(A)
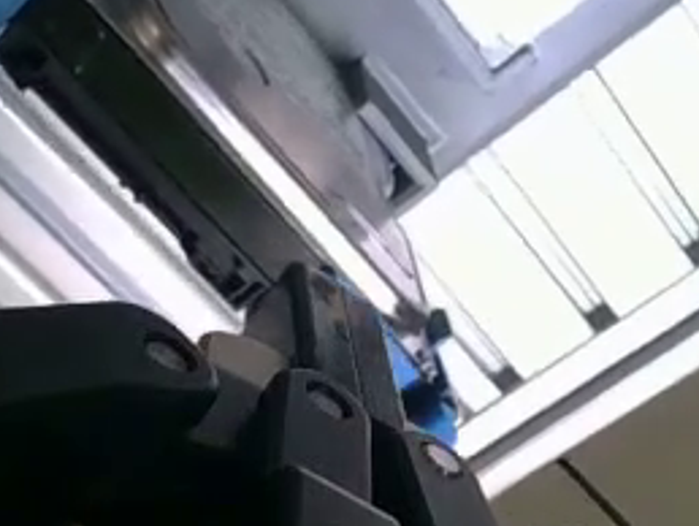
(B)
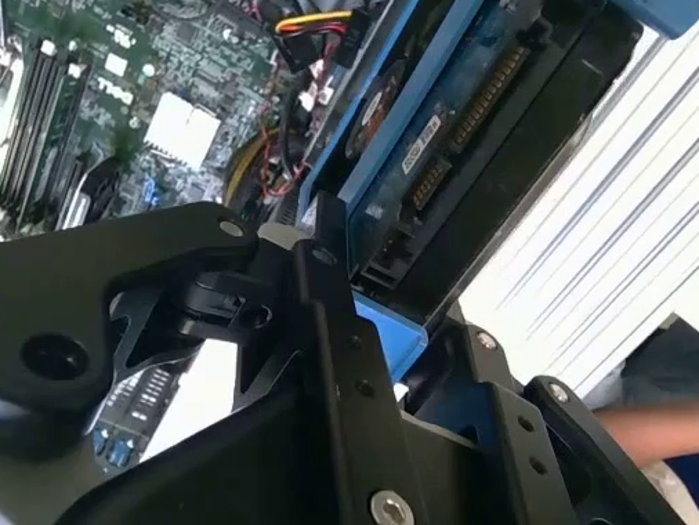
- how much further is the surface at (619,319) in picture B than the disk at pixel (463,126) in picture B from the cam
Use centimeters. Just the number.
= 38.0
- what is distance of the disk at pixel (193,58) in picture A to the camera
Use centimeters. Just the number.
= 18.4
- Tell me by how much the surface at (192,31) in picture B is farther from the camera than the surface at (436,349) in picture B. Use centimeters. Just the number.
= 25.1
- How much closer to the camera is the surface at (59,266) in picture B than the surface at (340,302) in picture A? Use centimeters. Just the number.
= 7.4
